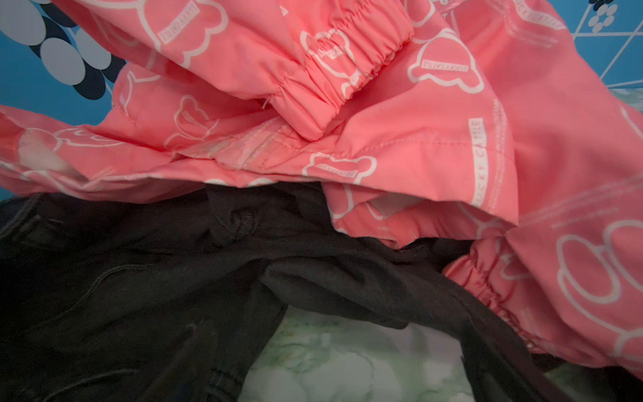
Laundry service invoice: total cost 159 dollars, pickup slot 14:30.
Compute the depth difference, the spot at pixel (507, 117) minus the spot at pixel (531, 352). -0.038 m
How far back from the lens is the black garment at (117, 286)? 0.170 m
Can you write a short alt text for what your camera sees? A pink garment with white cartoon prints lies crumpled beside a black garment on a patterned surface.
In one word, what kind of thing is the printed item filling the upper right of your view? Clothing
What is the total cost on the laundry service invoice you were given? The total cost on the invoice is 159 dollars.
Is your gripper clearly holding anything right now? No, nothing can clearly be seen held in my gripper, though dark fabric lies close to it.
